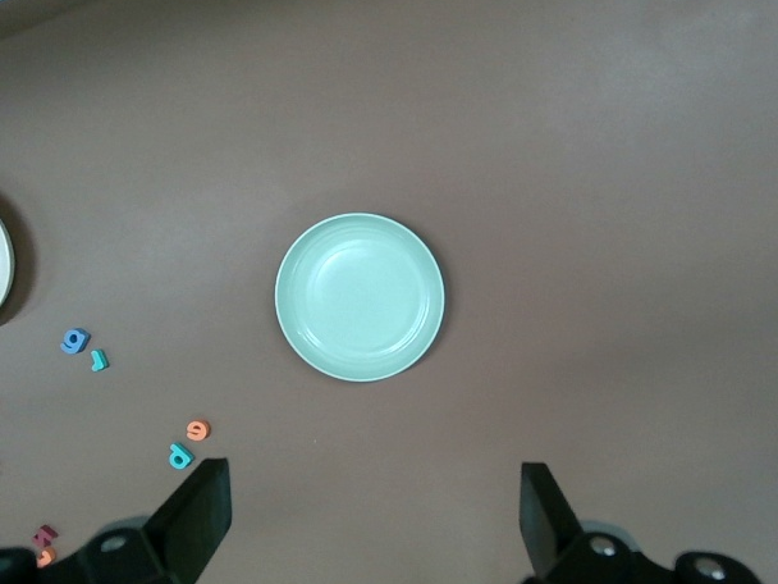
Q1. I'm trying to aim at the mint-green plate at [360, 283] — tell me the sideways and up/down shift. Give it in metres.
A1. left: 0.048 metres and up: 0.020 metres

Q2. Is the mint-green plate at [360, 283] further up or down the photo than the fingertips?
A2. up

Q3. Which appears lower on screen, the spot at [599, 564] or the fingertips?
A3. the spot at [599, 564]

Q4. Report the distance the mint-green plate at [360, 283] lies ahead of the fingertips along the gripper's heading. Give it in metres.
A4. 0.442 metres

